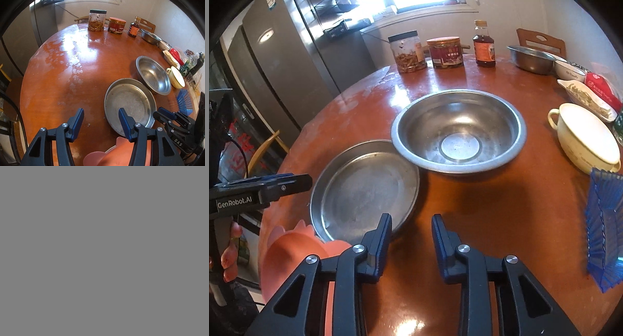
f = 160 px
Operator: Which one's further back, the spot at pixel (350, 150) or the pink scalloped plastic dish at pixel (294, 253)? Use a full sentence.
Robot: Comparing the spot at pixel (350, 150) with the pink scalloped plastic dish at pixel (294, 253), the object at greater depth is the spot at pixel (350, 150).
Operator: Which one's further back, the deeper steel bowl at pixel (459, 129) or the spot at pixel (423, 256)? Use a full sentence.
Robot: Comparing the deeper steel bowl at pixel (459, 129) with the spot at pixel (423, 256), the object at greater depth is the deeper steel bowl at pixel (459, 129).
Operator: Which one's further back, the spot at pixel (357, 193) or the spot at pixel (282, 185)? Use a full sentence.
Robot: Comparing the spot at pixel (357, 193) with the spot at pixel (282, 185), the object at greater depth is the spot at pixel (357, 193).
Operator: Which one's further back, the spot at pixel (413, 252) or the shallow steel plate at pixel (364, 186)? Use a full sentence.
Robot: Comparing the spot at pixel (413, 252) with the shallow steel plate at pixel (364, 186), the object at greater depth is the shallow steel plate at pixel (364, 186).
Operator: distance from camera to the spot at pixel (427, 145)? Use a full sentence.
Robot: The distance between the lens and the spot at pixel (427, 145) is 19.9 centimetres.
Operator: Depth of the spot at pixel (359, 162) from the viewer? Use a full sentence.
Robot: As far as I can tell, the spot at pixel (359, 162) is 20.8 centimetres from the camera.
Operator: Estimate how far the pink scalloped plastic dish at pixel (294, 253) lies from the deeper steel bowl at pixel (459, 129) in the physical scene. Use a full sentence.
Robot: The segment joining the deeper steel bowl at pixel (459, 129) and the pink scalloped plastic dish at pixel (294, 253) has a length of 26.6 centimetres.
